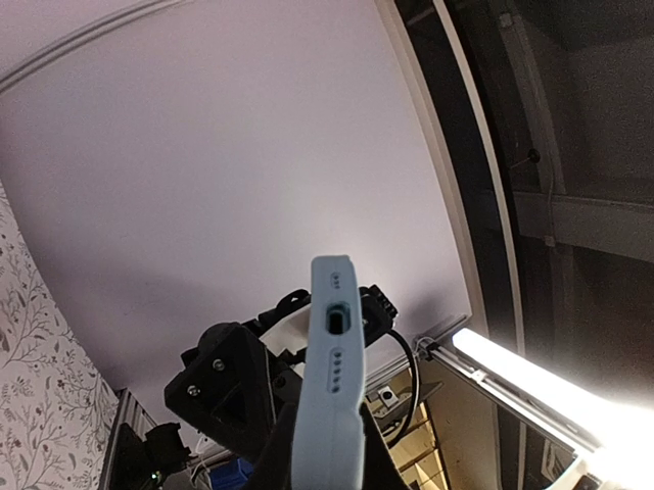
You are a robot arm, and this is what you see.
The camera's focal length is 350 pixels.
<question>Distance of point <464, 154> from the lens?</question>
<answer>Measured from the camera, point <464, 154> is 2.51 meters away.</answer>
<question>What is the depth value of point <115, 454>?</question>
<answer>Point <115, 454> has a depth from the camera of 0.47 meters.</answer>
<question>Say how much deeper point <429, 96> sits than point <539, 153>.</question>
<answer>The extra depth of point <429, 96> over point <539, 153> is 0.47 meters.</answer>
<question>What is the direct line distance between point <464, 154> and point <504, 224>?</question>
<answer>Between point <464, 154> and point <504, 224>, the distance is 0.70 meters.</answer>
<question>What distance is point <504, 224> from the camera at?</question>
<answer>Point <504, 224> has a depth from the camera of 2.10 meters.</answer>
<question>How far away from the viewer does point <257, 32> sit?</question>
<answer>The z-distance from the camera to point <257, 32> is 0.65 meters.</answer>
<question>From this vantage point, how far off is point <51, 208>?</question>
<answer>The range from the camera to point <51, 208> is 0.56 meters.</answer>
